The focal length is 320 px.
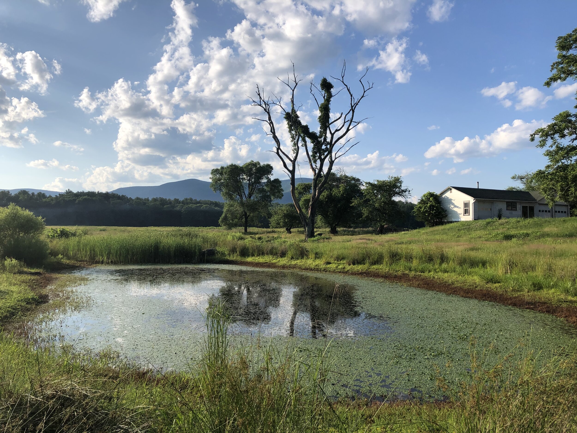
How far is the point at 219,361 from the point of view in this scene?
2693 mm

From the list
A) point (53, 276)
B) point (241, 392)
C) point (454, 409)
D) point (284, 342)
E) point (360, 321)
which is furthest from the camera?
point (53, 276)

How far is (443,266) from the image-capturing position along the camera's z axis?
10.3m

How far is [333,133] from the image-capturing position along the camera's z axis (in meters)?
21.3

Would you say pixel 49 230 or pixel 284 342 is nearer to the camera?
pixel 284 342

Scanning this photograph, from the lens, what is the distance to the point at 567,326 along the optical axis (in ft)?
18.4

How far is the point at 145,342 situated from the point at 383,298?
535 cm

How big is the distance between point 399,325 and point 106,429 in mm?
5000

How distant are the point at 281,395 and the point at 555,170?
24.2 metres

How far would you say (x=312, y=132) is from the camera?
21922 mm

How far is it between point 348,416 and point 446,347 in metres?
2.88

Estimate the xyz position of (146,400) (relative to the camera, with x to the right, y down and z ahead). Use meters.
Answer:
(-1.01, 1.31, 2.31)

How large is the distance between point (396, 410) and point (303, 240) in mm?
17068

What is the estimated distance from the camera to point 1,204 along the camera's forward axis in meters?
41.8

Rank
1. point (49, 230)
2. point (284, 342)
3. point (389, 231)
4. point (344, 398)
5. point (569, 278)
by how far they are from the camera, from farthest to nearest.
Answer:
1. point (389, 231)
2. point (49, 230)
3. point (569, 278)
4. point (284, 342)
5. point (344, 398)

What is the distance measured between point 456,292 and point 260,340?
5.87m

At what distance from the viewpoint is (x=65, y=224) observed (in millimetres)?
47625

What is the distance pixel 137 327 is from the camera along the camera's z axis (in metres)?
5.67

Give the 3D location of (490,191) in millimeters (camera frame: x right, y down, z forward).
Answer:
(21610, -2691, 34656)

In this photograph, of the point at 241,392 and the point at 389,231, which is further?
the point at 389,231

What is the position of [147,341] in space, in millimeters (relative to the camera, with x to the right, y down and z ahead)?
(-2142, 1898, 4926)

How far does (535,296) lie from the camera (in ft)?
23.7
